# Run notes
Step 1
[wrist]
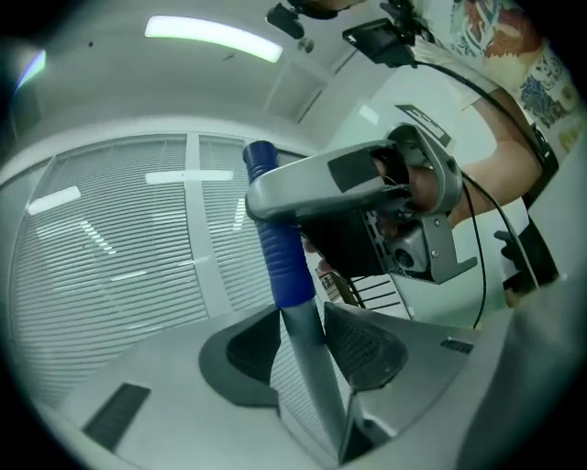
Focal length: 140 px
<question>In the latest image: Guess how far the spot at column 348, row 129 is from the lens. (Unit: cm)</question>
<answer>127.2 cm.</answer>
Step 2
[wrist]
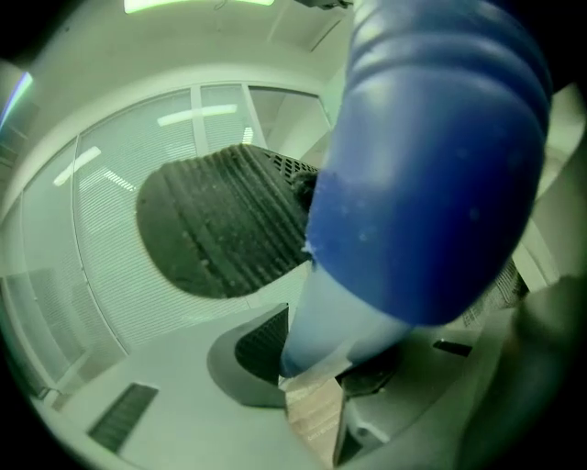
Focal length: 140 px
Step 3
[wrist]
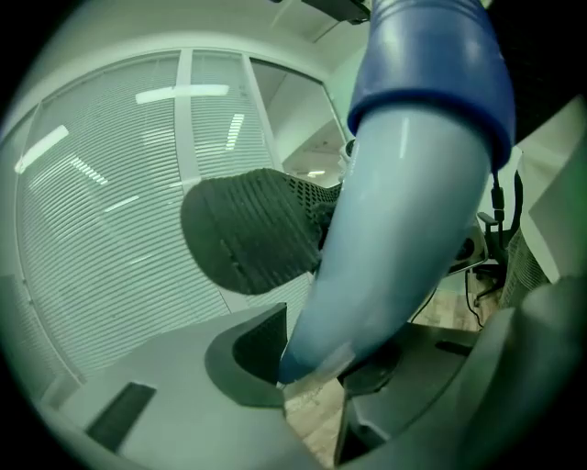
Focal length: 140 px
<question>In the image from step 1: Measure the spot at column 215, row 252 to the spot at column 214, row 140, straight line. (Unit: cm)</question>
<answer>It comes to 93.2 cm.</answer>
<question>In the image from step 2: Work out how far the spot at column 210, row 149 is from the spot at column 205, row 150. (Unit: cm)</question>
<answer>About 3.7 cm apart.</answer>
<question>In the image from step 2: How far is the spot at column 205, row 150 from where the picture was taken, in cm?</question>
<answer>Estimated at 82.4 cm.</answer>
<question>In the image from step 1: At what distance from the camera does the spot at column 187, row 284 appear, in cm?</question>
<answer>Around 42.4 cm.</answer>
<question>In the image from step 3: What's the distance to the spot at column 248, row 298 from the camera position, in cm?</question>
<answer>64.8 cm.</answer>
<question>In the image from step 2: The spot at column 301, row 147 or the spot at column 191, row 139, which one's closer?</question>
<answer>Should be the spot at column 191, row 139.</answer>
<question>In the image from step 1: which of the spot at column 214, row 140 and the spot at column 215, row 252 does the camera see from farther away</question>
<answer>The spot at column 214, row 140.</answer>
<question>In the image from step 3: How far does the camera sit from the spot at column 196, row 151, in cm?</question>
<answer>Its depth is about 51.7 cm.</answer>
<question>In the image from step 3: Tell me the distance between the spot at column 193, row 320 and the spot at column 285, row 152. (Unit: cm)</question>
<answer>Best guess: 312.2 cm.</answer>
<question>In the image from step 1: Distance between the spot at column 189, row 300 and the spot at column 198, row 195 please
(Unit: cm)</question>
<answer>Roughly 49.6 cm.</answer>
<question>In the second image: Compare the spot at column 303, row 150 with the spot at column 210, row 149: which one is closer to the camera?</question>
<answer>Looks like the spot at column 210, row 149.</answer>
